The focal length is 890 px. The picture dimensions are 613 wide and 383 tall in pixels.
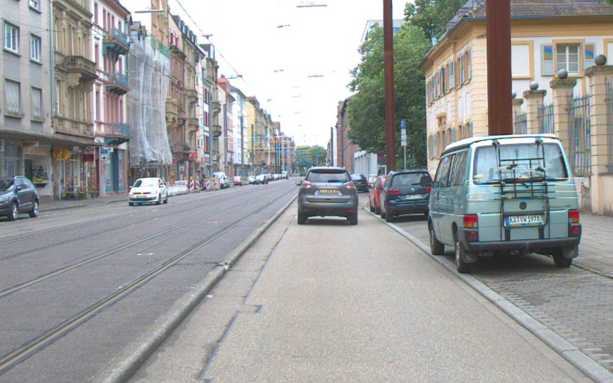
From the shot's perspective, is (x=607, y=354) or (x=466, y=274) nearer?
(x=607, y=354)

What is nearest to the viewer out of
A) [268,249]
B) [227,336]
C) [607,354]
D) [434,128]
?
[607,354]

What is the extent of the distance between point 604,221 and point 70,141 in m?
44.1

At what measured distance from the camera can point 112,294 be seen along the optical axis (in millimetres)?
10790

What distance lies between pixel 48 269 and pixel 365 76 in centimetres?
5248

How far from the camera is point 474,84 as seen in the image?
39.1m

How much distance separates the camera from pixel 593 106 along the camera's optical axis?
24.1 meters

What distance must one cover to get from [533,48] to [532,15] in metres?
1.41

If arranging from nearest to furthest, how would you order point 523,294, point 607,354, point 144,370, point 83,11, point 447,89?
point 144,370 → point 607,354 → point 523,294 → point 447,89 → point 83,11

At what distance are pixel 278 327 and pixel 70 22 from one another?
54.4 meters

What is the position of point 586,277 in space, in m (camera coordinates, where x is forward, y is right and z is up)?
(12.34, 3.91, -1.15)

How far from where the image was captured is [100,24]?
223 ft

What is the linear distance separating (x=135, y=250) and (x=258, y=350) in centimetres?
963

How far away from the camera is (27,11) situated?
50.9 m

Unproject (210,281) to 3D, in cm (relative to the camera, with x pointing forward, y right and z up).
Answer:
(1193, -127, -114)

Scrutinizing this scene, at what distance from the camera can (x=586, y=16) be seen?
3841 centimetres

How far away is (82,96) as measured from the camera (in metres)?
62.3

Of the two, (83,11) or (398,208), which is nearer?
(398,208)

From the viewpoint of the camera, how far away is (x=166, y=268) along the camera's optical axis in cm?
1396

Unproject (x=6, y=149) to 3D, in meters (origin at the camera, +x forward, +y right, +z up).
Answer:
(47.76, -15.81, 2.10)

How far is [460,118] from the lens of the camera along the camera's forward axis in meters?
43.2

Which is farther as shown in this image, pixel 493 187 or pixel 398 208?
pixel 398 208

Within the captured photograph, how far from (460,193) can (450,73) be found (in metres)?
31.8
